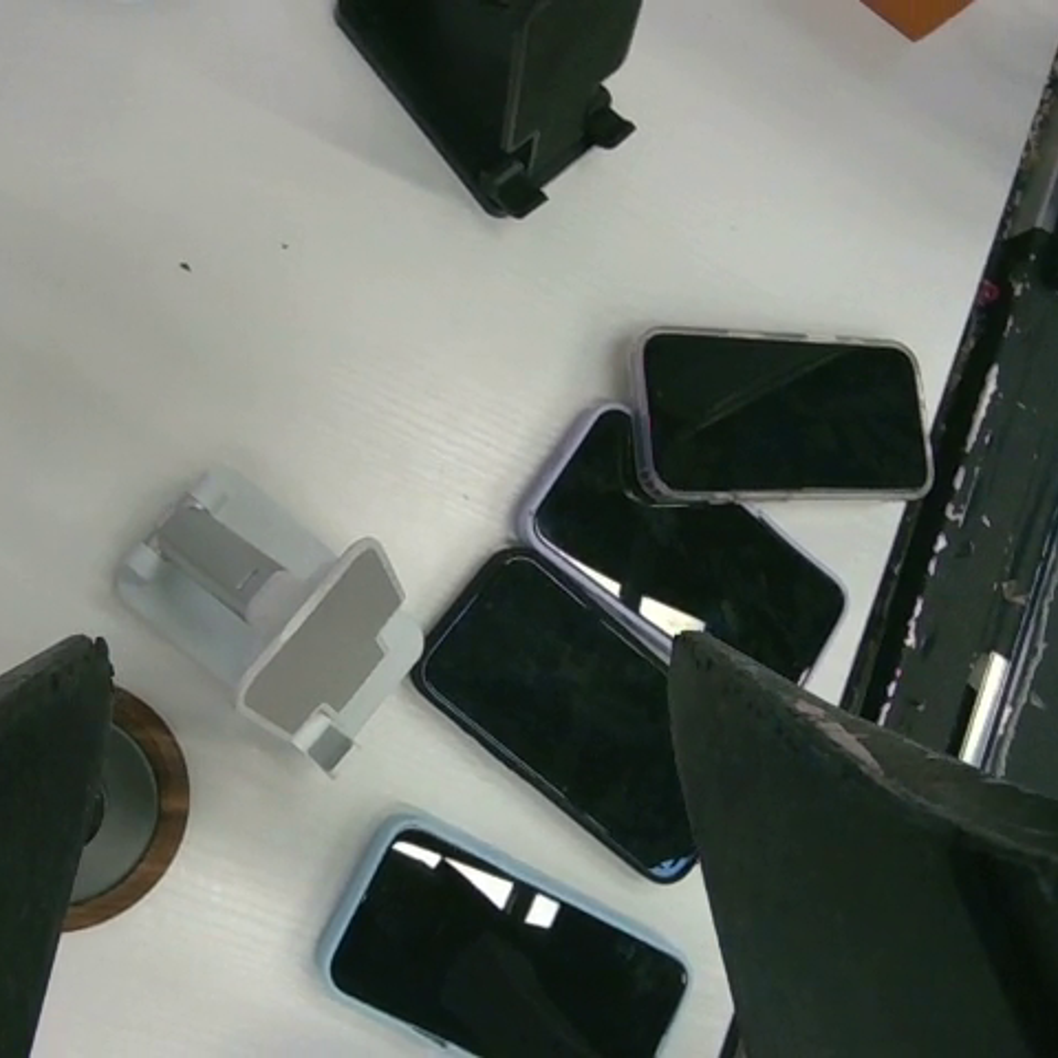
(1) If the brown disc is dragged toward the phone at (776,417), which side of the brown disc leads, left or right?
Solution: right
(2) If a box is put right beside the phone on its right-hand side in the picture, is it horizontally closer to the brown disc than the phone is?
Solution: no
